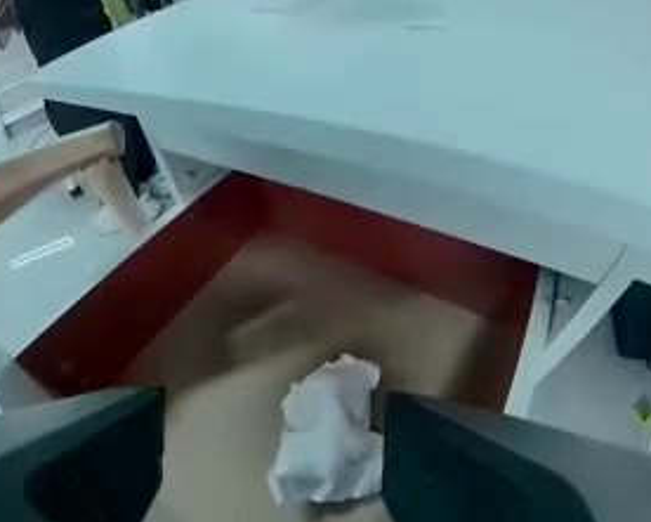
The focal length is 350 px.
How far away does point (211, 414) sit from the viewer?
0.274 meters

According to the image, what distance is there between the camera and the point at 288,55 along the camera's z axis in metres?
0.126

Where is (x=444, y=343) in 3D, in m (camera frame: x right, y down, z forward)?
(0.101, 0.071, 0.300)

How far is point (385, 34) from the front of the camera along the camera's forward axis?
134 millimetres

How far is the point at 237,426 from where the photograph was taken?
26.8 cm

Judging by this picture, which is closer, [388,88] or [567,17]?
[388,88]

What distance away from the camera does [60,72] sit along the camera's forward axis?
0.161 m

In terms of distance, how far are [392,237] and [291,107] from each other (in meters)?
0.228

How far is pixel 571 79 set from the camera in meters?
0.102

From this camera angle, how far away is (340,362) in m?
0.268

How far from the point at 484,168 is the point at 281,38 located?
11.4 cm

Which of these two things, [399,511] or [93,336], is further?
[93,336]

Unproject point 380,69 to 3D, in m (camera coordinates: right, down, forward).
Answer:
(0.020, -0.065, 0.111)

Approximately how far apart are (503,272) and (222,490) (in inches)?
10.45

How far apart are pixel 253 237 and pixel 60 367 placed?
0.756ft

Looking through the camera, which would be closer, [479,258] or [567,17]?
[567,17]

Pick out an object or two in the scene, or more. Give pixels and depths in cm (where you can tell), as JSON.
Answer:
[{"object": "crumpled paper", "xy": [326, 433], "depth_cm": 23.6}, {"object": "desk", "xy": [623, 140]}, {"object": "open drawer", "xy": [220, 272], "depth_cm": 36.1}]

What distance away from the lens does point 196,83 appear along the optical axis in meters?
0.117
